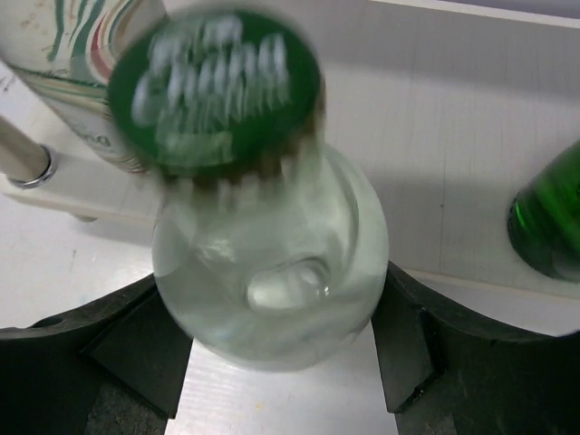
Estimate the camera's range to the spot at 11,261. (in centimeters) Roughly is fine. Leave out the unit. 25
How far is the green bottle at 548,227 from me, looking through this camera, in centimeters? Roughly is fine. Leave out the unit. 17
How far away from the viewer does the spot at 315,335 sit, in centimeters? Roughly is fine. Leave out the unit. 10
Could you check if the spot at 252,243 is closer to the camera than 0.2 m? yes
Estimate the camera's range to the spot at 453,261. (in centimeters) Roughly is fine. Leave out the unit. 19
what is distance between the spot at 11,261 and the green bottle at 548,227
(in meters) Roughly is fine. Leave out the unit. 0.34
